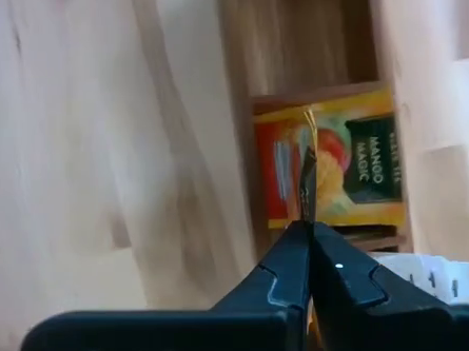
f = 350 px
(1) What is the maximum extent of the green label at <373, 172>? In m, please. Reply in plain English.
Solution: Measured along its longest side, the green label at <373, 172> is about 0.042 meters.
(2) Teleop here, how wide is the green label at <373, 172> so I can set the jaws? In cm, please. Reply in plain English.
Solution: The estimated width of the green label at <373, 172> is 2.3 centimeters.
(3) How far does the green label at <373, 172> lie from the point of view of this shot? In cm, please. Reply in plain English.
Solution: Seen from the camera, the green label at <373, 172> lies at a depth of 17.1 centimeters.
